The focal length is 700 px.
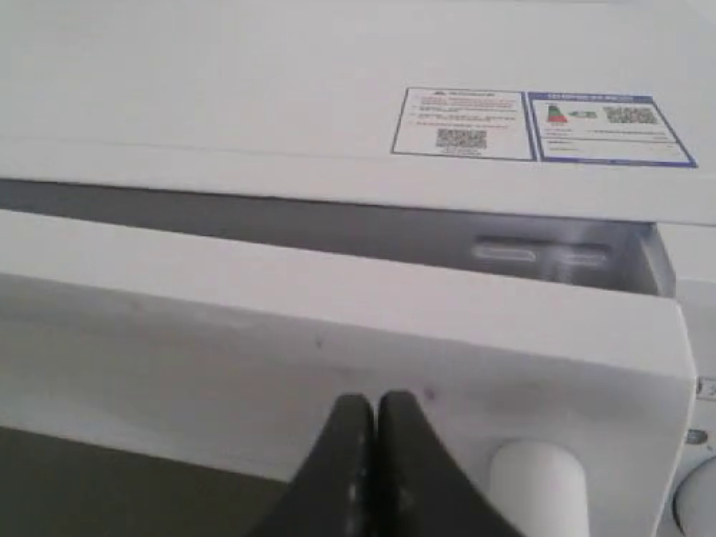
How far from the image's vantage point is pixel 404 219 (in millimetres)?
191

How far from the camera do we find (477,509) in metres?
0.081

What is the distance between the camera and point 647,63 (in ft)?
1.002

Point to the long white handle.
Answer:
(539, 501)

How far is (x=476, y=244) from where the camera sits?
19.0 centimetres

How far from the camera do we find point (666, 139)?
0.760 ft

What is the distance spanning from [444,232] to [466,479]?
10.9 cm

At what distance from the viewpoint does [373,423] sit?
10.6 centimetres

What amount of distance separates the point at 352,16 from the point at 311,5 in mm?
39

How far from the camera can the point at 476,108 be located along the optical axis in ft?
0.851

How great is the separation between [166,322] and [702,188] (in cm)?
15.3

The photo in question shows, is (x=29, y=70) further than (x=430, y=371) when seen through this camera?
Yes

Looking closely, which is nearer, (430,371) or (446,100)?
(430,371)

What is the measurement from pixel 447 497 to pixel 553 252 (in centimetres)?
11.5

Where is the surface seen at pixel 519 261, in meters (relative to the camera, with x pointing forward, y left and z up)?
(0.190, -0.044, 0.002)

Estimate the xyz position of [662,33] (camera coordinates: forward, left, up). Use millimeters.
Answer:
(351, -153, 118)

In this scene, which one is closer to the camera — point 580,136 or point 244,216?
point 244,216

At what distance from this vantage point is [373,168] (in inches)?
8.33
